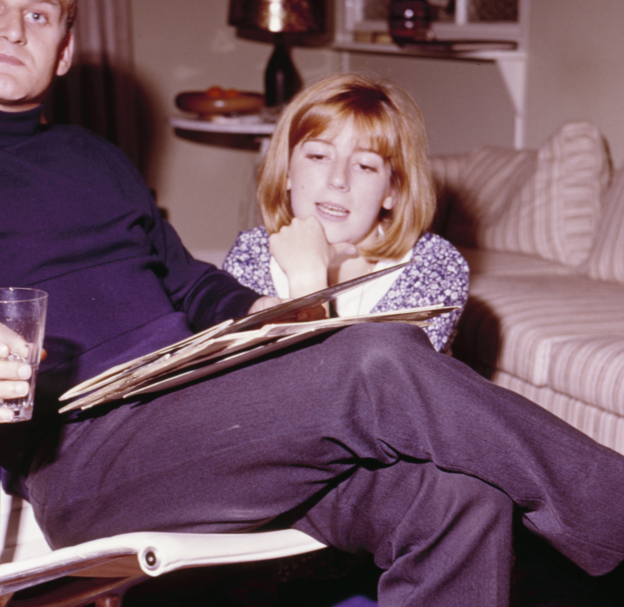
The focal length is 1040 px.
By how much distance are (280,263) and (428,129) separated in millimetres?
2998

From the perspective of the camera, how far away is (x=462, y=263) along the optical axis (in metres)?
1.73

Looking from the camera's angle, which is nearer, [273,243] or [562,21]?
[273,243]

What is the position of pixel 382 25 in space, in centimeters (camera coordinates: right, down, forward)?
(32, -126, 477)

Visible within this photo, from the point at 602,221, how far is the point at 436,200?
3.35 feet

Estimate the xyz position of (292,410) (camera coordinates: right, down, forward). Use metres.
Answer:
(-0.02, 0.11, 1.08)

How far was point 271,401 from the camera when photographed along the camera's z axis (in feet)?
3.58

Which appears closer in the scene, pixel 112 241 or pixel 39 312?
pixel 39 312

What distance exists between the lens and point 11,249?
1403 mm

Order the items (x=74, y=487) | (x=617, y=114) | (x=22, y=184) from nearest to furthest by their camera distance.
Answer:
(x=74, y=487) < (x=22, y=184) < (x=617, y=114)

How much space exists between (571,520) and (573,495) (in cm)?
3

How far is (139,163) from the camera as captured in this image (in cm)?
479

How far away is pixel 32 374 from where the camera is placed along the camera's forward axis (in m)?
1.02

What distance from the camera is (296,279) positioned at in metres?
1.60

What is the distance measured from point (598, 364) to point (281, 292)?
796 mm

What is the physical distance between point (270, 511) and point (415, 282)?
587mm

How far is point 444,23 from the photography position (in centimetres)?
430

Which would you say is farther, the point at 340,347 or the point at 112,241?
the point at 112,241

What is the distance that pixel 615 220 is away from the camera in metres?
2.87

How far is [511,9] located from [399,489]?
323 cm

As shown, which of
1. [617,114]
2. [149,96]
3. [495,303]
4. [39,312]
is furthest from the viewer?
[149,96]

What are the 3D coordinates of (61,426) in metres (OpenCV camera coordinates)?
(-0.31, 0.15, 1.26)

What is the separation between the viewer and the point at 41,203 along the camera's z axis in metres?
1.47
